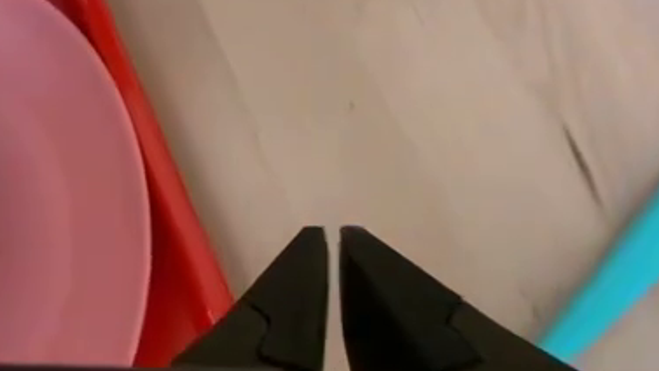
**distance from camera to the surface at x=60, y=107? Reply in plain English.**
0.205 m from the camera.

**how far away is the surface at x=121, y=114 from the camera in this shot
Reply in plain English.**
Somewhere near 0.194 m.

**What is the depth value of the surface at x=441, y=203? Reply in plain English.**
Depth: 0.204 m.

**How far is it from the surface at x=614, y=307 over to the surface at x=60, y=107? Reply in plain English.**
Roughly 0.202 m.

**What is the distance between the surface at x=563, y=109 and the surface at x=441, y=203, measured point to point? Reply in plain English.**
Close to 0.053 m.

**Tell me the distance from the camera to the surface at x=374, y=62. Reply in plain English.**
Estimated at 0.212 m.

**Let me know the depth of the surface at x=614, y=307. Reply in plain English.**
The surface at x=614, y=307 sits about 0.186 m away.

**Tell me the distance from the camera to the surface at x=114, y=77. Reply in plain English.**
Approximately 0.200 m.

